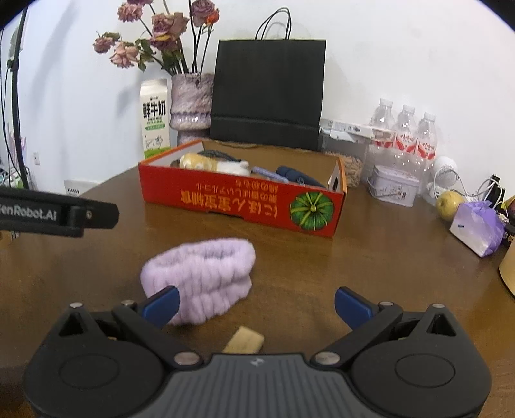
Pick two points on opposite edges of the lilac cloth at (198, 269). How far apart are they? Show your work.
Real size ≈ 6.7 cm
Edge pixels: (188, 244), (218, 315)
Size in the image = √((218 − 188)² + (315 − 244)²) = 77 px
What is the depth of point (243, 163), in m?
0.422
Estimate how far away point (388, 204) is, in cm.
44.9
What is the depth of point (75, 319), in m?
0.066
